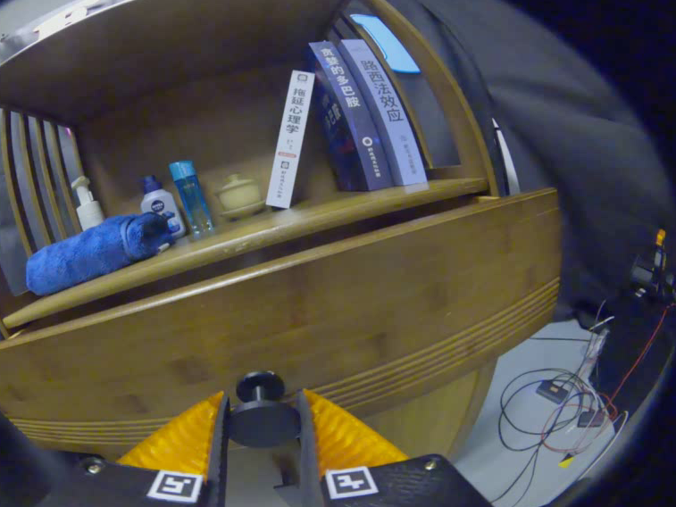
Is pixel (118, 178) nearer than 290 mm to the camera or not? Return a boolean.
False
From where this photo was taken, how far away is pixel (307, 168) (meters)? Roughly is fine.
~0.55 m
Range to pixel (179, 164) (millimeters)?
~408 mm
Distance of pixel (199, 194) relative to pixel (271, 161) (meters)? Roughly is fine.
~0.17 m
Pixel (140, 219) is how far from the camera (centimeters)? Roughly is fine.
~26 cm
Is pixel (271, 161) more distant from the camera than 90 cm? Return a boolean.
False
